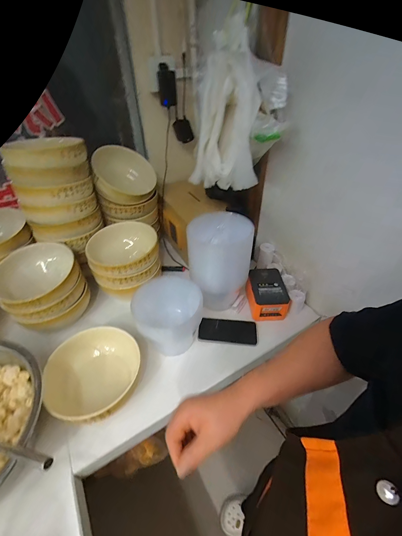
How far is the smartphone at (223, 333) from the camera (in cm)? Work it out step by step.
Opposite edges: (198, 328), (257, 334)
True size across the view ≈ 16.4 cm
Apparent size = √((257 - 198)² + (334 - 328)²) = 59 px
Focal length ≈ 250 px
Depth = focal length · true size / apparent size = 250 · 16.4 / 59 = 69.5 cm
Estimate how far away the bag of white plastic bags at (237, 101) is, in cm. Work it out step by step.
Opposite edges: (243, 12), (224, 190)
True size across the view ≈ 40.5 cm
Apparent size = √((243 - 224)² + (190 - 12)²) = 179 px
Depth = focal length · true size / apparent size = 250 · 40.5 / 179 = 56.6 cm
